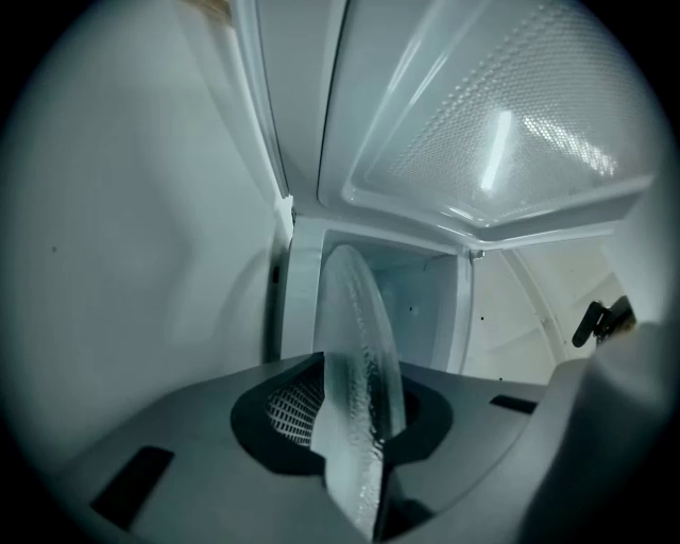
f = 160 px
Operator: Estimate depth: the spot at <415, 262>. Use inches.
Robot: 10.1
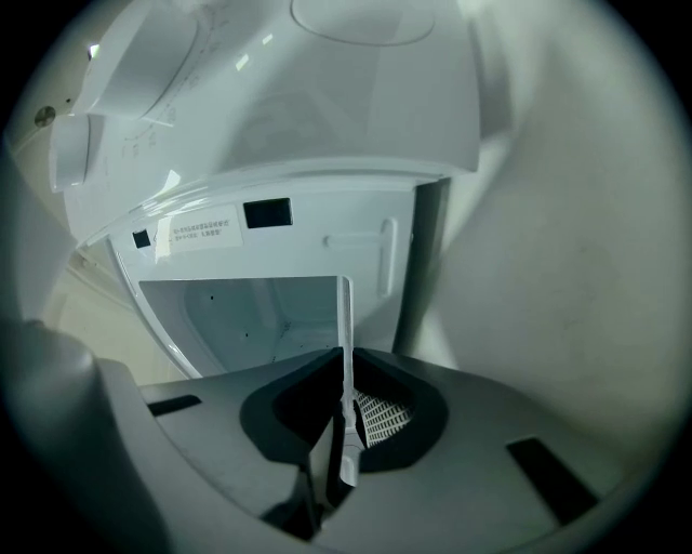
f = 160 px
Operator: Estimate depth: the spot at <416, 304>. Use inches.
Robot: 4.2
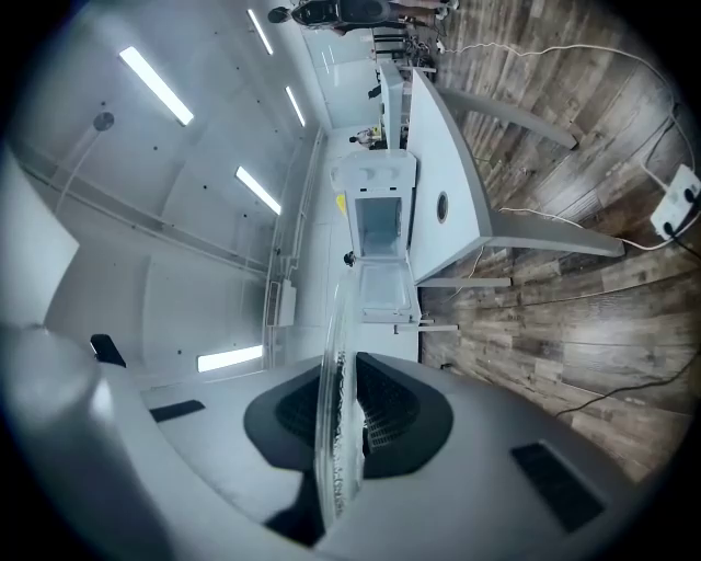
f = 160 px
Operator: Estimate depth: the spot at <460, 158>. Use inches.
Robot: 8.0
